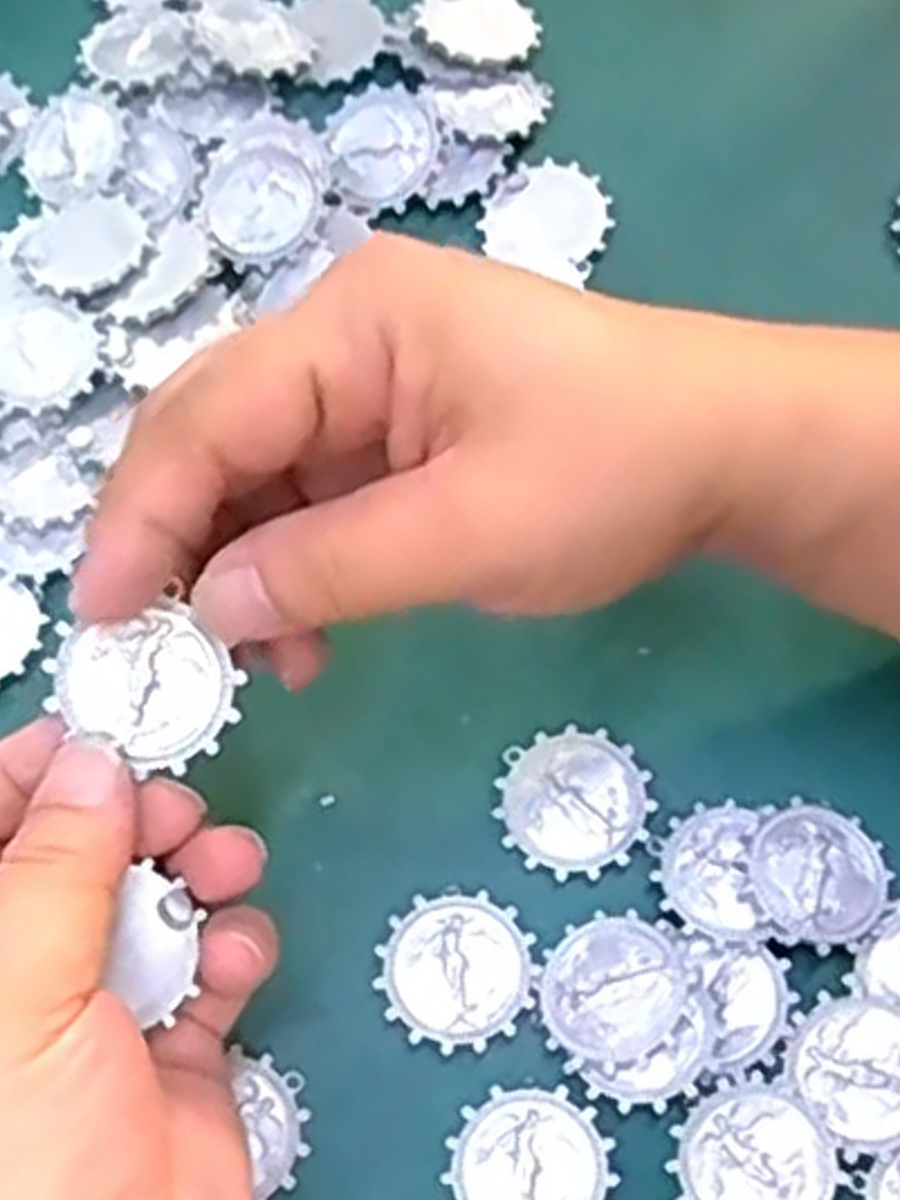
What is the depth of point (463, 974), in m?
0.30
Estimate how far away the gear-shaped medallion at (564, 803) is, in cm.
31.2
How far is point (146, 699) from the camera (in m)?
0.25
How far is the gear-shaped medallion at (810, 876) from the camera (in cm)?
30.1
